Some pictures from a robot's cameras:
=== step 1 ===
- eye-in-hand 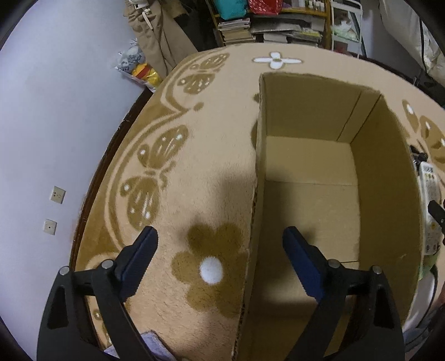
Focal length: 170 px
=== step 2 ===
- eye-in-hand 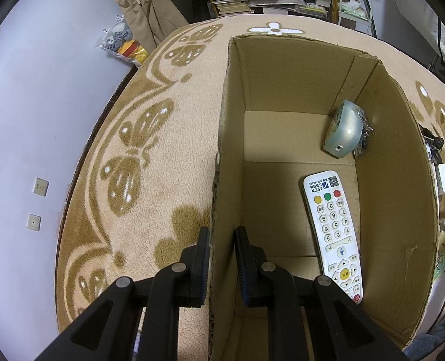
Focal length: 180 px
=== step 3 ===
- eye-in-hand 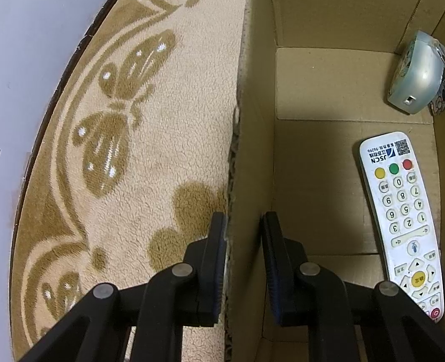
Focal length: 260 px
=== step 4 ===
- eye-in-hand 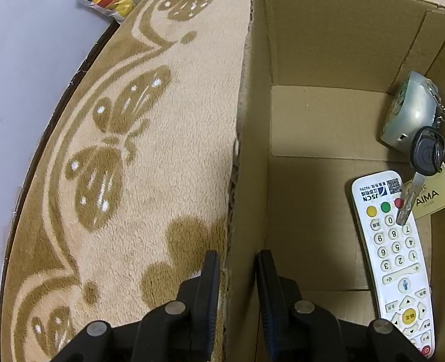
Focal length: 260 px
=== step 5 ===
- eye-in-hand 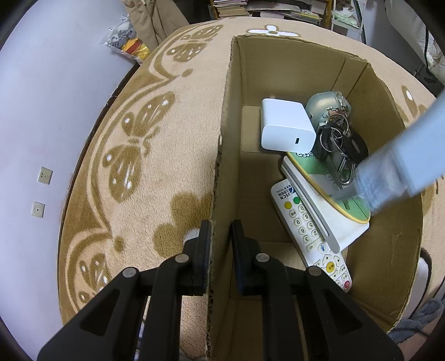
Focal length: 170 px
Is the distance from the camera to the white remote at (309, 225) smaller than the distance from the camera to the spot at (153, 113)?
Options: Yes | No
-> Yes
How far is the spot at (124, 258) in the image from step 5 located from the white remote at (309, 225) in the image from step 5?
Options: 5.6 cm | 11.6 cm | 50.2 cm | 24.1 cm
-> 24.1 cm
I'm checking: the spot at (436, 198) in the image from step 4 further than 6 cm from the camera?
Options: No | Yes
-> Yes
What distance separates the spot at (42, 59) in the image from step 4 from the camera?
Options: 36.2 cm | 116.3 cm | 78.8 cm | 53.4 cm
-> 78.8 cm
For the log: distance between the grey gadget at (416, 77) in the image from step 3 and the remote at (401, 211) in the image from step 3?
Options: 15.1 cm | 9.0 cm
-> 9.0 cm
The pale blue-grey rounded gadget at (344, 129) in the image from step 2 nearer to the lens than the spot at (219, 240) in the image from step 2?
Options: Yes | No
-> No
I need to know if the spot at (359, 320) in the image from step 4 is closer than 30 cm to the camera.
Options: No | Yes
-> Yes
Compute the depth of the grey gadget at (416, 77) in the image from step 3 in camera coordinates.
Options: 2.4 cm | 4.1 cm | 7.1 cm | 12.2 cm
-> 12.2 cm
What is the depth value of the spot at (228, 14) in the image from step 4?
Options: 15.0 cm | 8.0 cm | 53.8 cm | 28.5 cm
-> 28.5 cm
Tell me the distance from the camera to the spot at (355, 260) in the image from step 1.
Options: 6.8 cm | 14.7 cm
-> 14.7 cm
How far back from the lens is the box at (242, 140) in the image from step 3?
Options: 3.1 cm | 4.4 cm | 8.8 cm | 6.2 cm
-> 8.8 cm
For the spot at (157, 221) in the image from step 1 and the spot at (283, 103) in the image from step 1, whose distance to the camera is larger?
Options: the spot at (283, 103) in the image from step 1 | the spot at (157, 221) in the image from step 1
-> the spot at (157, 221) in the image from step 1
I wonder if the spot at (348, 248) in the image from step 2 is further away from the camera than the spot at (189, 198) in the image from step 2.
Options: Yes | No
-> No
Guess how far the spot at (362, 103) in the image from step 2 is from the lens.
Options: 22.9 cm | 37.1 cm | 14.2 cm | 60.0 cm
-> 14.2 cm
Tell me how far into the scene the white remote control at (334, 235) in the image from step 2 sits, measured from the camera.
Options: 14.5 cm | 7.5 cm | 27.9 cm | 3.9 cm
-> 14.5 cm
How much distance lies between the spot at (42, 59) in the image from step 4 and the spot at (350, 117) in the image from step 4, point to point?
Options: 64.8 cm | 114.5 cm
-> 114.5 cm
